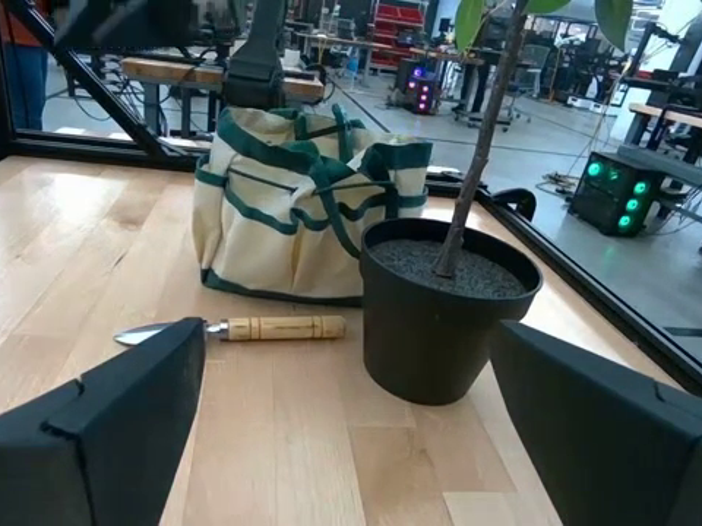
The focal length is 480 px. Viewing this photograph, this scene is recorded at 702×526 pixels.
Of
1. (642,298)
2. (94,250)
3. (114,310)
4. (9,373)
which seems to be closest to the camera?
(9,373)

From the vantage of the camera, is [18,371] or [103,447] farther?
[18,371]

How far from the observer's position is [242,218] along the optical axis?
36.3 cm

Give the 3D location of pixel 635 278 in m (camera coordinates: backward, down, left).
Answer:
(-2.643, 0.080, -1.499)

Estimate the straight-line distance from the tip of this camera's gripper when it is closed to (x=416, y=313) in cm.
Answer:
18.5

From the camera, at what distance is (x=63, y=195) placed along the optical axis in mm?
530

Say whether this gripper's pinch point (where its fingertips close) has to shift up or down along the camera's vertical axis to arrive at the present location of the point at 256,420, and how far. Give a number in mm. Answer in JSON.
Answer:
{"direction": "down", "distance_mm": 78}

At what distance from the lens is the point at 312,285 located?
387mm

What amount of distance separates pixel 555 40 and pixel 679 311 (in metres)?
3.351

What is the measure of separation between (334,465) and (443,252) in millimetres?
150

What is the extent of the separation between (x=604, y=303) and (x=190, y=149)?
58.3 cm

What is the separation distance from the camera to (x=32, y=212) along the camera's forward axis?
1.564 feet

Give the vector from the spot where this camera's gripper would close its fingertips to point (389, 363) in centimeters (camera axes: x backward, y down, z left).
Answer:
(-21.3, 4.9, -2.4)

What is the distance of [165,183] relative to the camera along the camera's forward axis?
61.6 centimetres

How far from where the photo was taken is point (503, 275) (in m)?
0.339

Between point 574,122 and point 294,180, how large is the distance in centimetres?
529.3

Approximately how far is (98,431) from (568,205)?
395.3 centimetres

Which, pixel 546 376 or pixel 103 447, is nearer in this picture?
pixel 103 447

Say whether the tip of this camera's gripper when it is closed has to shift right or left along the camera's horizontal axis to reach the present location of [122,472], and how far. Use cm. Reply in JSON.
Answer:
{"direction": "left", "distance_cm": 3.4}

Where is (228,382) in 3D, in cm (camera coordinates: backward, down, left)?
(-31.2, 8.0, 8.2)

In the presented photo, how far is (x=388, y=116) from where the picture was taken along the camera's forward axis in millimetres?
4601

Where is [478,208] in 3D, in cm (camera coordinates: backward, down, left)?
(-72.8, -8.2, -18.9)

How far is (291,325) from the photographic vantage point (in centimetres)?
36.4

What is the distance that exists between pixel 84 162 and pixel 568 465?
2.324 ft

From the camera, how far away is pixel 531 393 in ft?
0.312

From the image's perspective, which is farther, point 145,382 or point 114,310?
point 114,310

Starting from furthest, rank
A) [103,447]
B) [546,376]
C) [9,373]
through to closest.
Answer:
[9,373]
[546,376]
[103,447]
